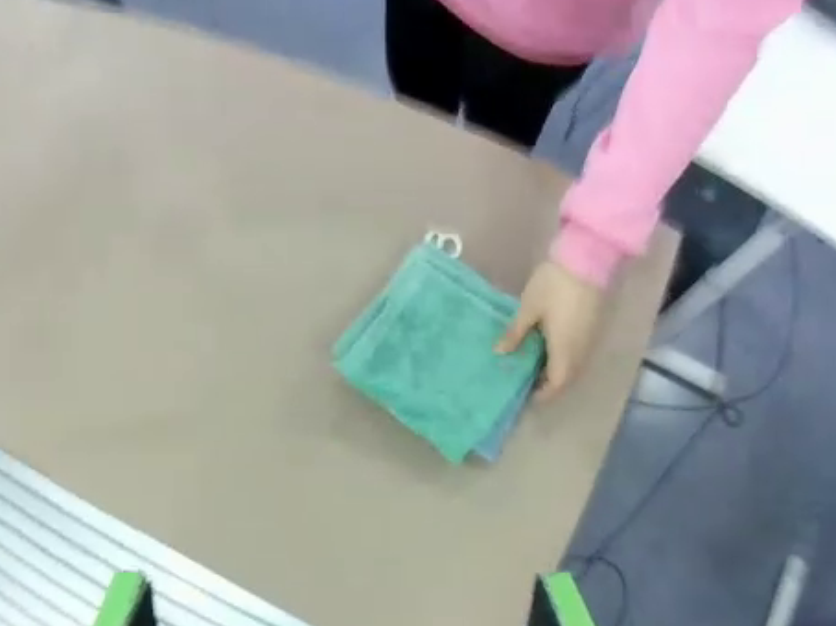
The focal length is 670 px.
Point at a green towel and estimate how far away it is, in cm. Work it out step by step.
Location: (420, 354)
Endpoints: (378, 296), (510, 405)
Size in the image = sqrt((510 - 378)^2 + (405 - 296)^2) = 171 px
True size: about 17.8 cm
Depth = focal length * true size / size in the image = 670 * 17.8 / 171 = 69.7 cm
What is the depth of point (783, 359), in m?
1.606
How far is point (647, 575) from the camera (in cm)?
150.2
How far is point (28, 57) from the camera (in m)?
0.830
